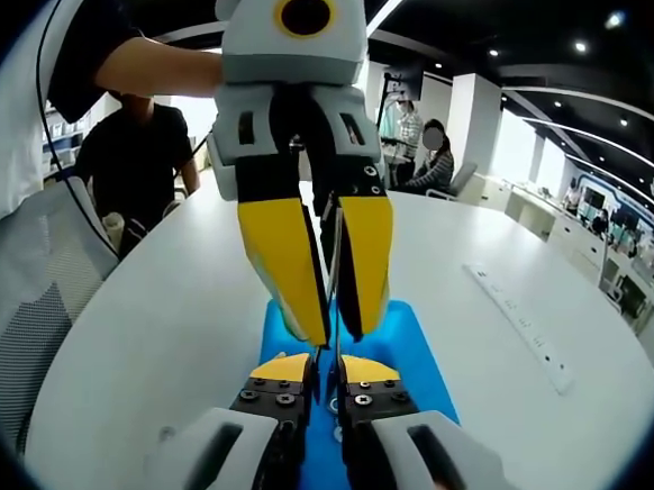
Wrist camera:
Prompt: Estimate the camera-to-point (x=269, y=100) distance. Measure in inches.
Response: 4.0

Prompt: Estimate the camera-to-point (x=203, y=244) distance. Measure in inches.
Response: 13.4

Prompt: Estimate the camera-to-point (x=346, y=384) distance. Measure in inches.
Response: 3.2

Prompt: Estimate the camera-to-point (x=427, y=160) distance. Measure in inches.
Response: 76.5

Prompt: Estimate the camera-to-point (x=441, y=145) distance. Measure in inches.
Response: 69.5

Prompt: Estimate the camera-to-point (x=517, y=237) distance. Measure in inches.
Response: 23.1

